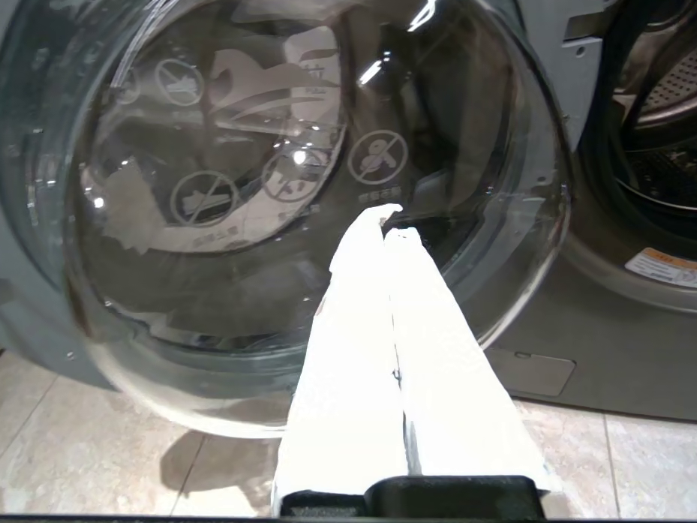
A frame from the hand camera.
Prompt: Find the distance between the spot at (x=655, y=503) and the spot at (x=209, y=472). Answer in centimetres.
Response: 68.5 cm

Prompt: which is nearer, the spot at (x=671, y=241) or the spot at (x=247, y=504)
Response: The spot at (x=671, y=241)

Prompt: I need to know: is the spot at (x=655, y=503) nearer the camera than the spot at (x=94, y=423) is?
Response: Yep

